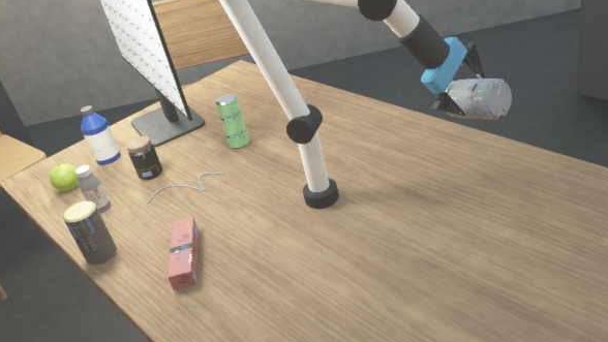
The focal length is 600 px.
From the viewpoint of this photo, the bottle at 92,188 is 4.5 feet away.
From the viewpoint of this photo, the box at 183,254 is 3.8 feet away.
From the viewpoint of this photo, pixel 211,112 is 5.7 feet away.
